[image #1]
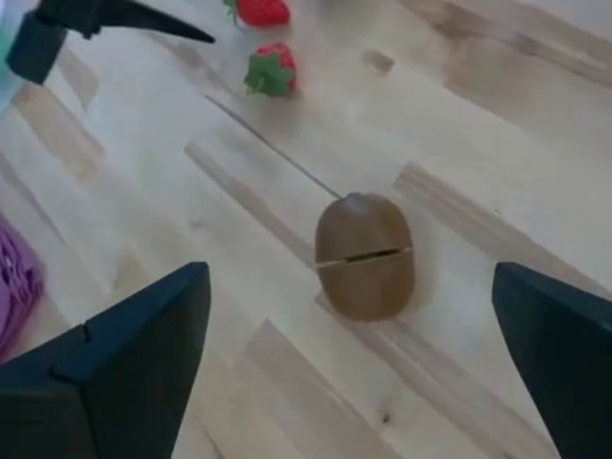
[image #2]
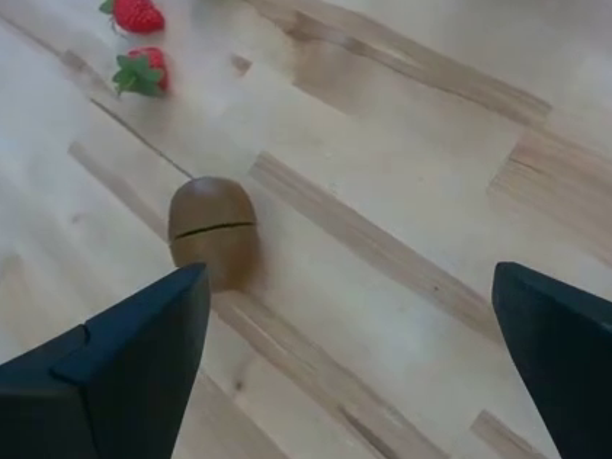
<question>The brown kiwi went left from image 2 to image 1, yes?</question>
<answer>no</answer>
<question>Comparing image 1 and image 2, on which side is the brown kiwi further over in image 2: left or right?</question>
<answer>left</answer>
